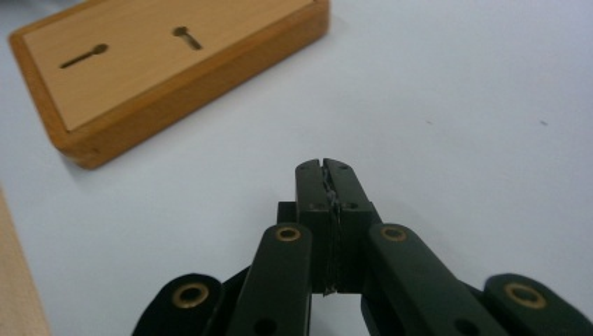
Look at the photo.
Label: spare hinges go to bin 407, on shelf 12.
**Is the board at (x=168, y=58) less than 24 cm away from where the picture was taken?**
Yes.

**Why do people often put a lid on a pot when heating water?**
A lid keeps the heat in, so the water boils sooner.

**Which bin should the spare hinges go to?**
Bin 407

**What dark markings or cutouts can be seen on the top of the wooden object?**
Two dark keyhole-shaped slots

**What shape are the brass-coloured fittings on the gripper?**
They are round, like small rings.

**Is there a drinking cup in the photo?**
No, there is no drinking cup in view.

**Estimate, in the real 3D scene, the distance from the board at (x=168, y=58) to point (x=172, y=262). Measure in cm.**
About 10.8 cm.

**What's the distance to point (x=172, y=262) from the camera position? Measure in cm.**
Its depth is about 13.1 cm.

